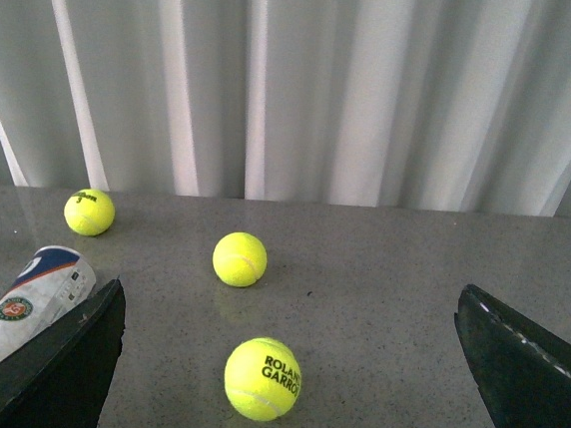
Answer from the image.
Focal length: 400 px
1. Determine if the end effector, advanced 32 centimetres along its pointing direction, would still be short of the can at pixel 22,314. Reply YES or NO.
NO.
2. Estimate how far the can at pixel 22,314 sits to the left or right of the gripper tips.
Left by 227 millimetres.
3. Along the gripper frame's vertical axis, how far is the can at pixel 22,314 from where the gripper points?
Down by 209 millimetres.
